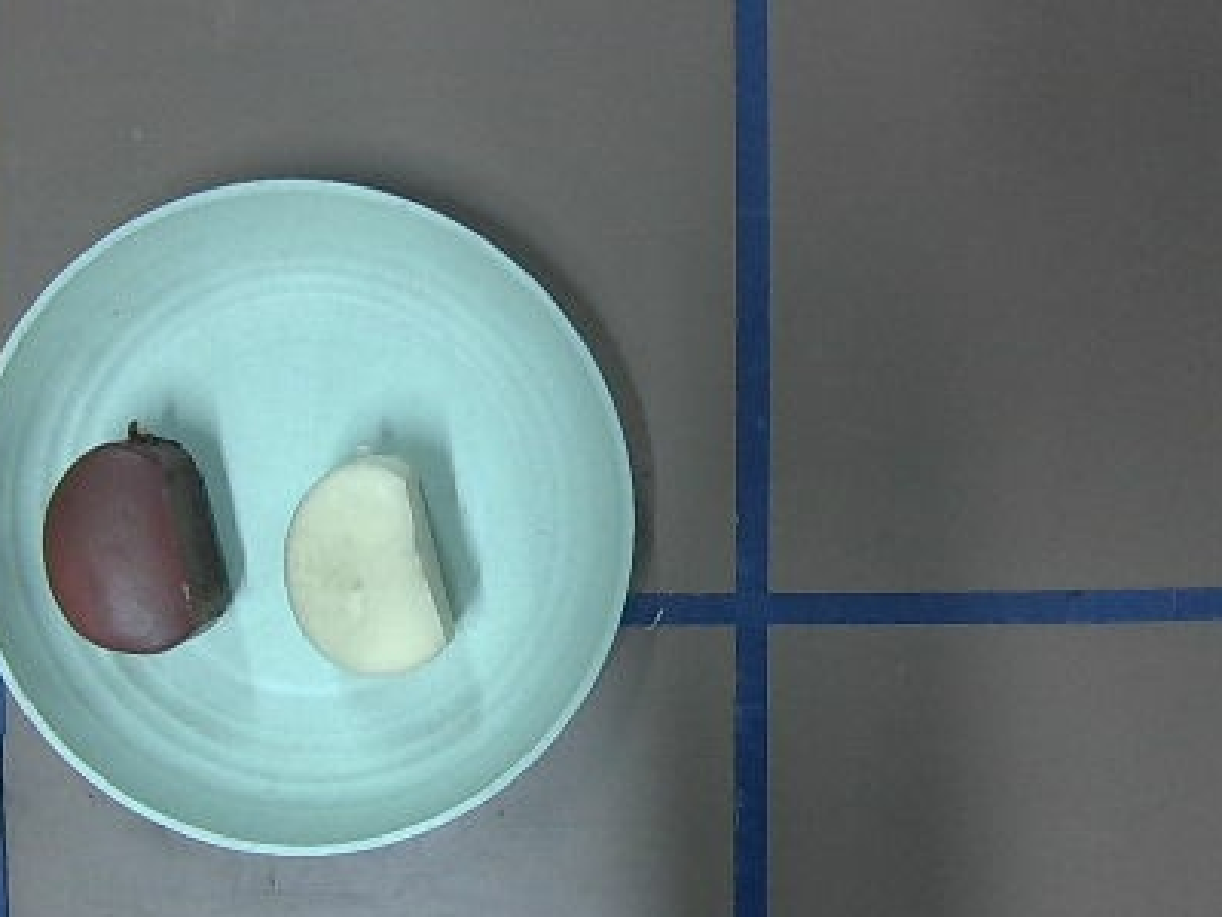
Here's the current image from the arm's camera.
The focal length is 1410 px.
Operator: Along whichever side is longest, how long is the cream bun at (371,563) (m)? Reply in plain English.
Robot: Approximately 0.061 metres.
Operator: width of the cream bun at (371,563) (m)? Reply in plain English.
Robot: 0.043 metres wide.
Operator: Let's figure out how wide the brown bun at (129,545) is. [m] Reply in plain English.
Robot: I'd say 0.050 metres.
